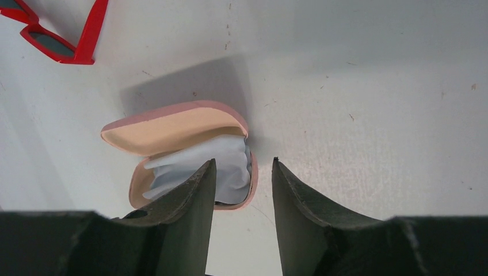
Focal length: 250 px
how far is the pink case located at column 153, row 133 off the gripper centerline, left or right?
0.09 m left, approximately.
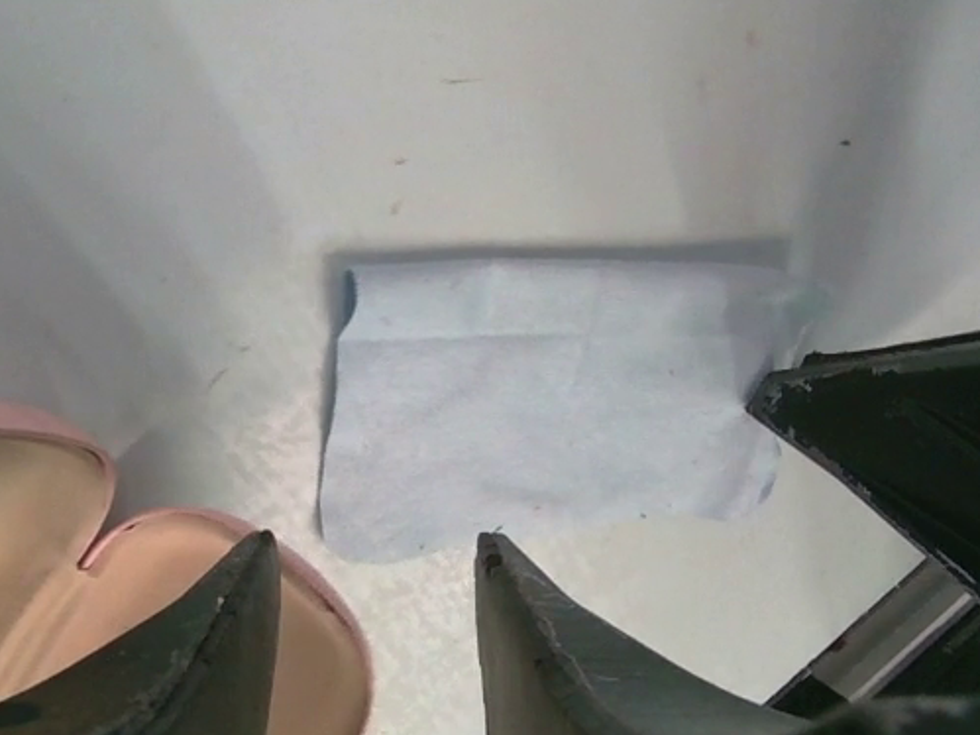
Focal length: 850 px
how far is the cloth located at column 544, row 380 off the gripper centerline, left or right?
0.04 m right, approximately.
